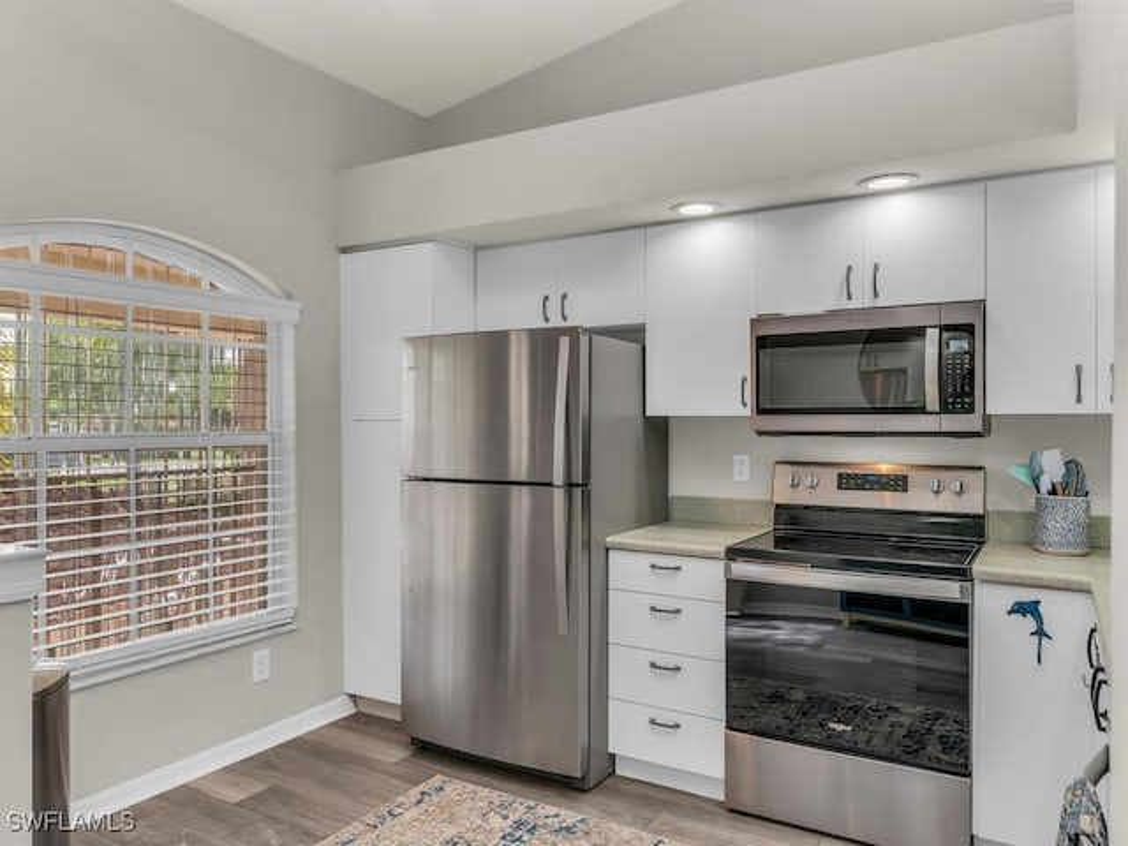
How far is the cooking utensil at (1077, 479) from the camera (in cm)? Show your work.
Edges: (1075, 458), (1075, 497)
Physical size ≈ 12.2 cm
Apparent size = 497 - 458 = 39 px
Focal length ≈ 820 px
Depth = focal length * physical size / apparent size = 820 * 12.2 / 39 = 256.5 cm
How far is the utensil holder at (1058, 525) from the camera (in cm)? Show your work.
Edges: (1063, 494), (1063, 555)
Physical size ≈ 18.9 cm
Apparent size = 555 - 494 = 61 px
Depth = focal length * physical size / apparent size = 820 * 18.9 / 61 = 254.1 cm
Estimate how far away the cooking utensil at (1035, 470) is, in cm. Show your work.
Edges: (1036, 450), (1037, 489)
Physical size ≈ 12.5 cm
Apparent size = sqrt((1037 - 1036)^2 + (489 - 450)^2) = 39 px
Depth = focal length * physical size / apparent size = 820 * 12.5 / 39 = 262.8 cm
